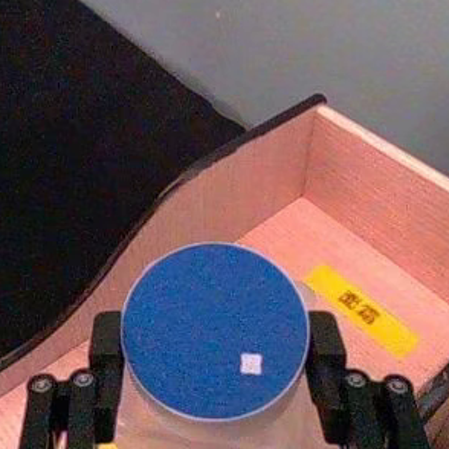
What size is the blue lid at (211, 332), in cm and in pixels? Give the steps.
Physical size ~ 4.5 cm
Edge pixels: (122, 332), (307, 332)
Size in pixels = 307 - 122 = 185 px
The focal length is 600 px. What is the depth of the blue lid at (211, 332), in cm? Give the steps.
Distance = focal length * physical size / size in pixels = 600 * 4.5 / 185 = 14.6 cm
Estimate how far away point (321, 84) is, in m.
0.38
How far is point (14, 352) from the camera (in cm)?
21.4
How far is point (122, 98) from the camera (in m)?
0.50
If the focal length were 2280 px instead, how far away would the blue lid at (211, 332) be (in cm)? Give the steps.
Distance = focal length * physical size / size in pixels = 2280 * 4.5 / 185 = 55.5 cm
